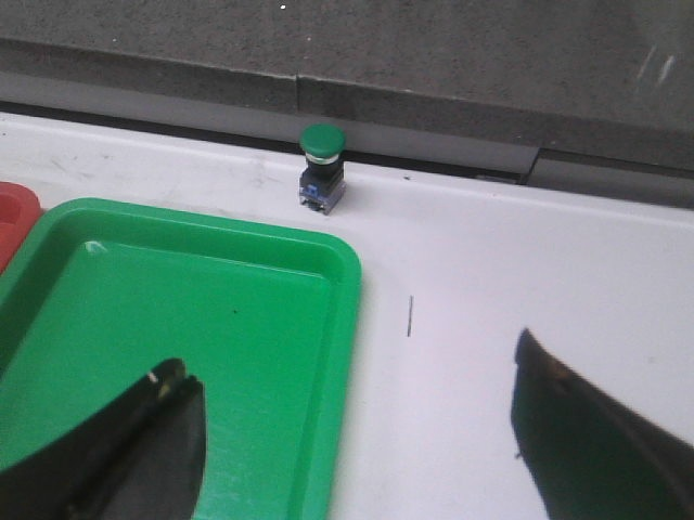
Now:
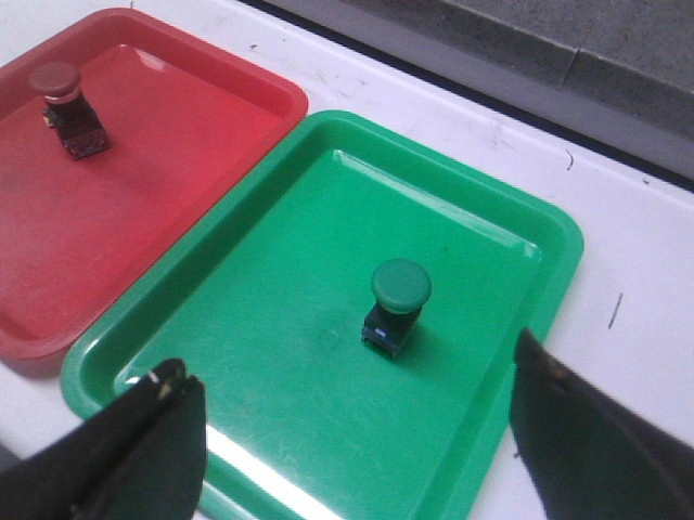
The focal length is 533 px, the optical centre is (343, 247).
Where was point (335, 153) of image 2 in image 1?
[89, 245]
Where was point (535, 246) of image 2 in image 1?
[320, 276]
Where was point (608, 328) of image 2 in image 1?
[408, 336]
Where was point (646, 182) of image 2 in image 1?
[407, 178]
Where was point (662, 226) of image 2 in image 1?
[428, 215]
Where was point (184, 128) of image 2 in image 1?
out of view
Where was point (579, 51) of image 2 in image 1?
[298, 77]
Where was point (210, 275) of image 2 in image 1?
out of view
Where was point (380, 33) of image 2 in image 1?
[107, 101]
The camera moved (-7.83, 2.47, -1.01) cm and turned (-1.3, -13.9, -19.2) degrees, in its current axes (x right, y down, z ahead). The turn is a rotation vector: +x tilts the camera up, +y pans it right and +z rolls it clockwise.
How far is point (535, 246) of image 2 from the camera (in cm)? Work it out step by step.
Same point in image 1: (320, 276)
Lens distortion: small
With the camera's turn undone = (320, 276) rotated by (1.3, 13.9, 19.2) degrees = (442, 277)
Parallax in x = 442 - 535 = -93 px
Pixels from centre = 442 - 343 = 99 px
Depth = (focal length · move right - pixels from centre · move ahead) / parallax = (533 · (-7.83) - 99 · (-1.01)) / (-93) = (-4173.39 - (-99.99)) / (-93) = -4073.4 / (-93) = 43.8 cm
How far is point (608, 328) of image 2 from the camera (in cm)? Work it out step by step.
Same point in image 1: (408, 336)
Lens distortion: small
With the camera's turn undone = (408, 336) rotated by (1.3, 13.9, 19.2) degrees = (509, 368)
Parallax in x = 509 - 608 = -99 px
Pixels from centre = 509 - 343 = 166 px
Depth = (focal length · move right - pixels from centre · move ahead) / parallax = (533 · (-7.83) - 166 · (-1.01)) / (-99) = (-4173.39 - (-167.66)) / (-99) = -4005.73 / (-99) = 40.5 cm
